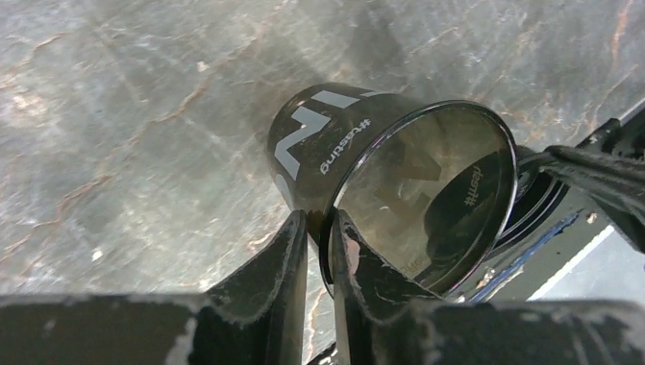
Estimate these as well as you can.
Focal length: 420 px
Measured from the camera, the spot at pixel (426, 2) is 239 millimeters away.
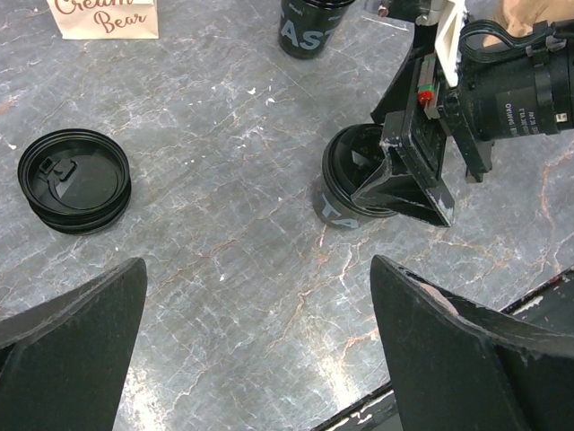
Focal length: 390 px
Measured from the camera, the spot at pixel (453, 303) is 99 millimeters away.
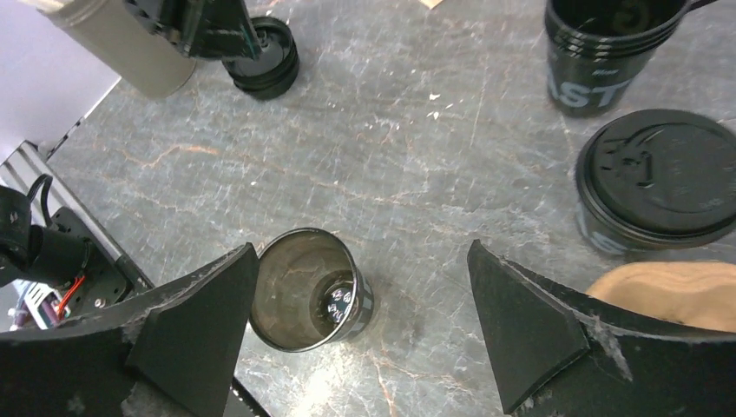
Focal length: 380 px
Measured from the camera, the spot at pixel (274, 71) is 444 millimeters away.
